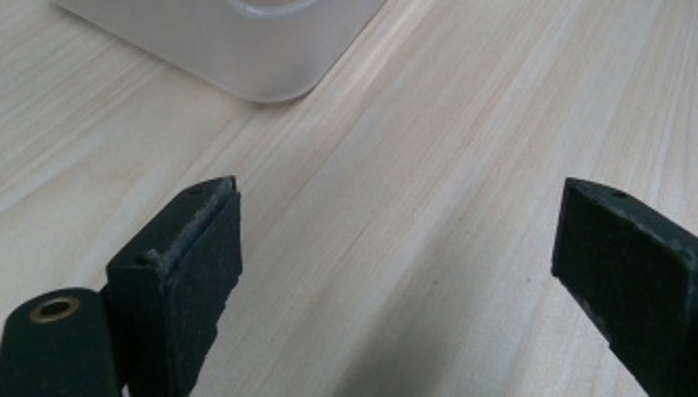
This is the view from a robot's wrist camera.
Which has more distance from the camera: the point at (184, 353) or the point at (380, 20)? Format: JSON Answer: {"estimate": "point at (380, 20)"}
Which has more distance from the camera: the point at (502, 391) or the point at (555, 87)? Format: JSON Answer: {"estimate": "point at (555, 87)"}
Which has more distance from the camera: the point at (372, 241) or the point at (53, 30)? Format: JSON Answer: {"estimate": "point at (53, 30)"}
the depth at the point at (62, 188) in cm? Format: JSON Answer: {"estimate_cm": 15.2}
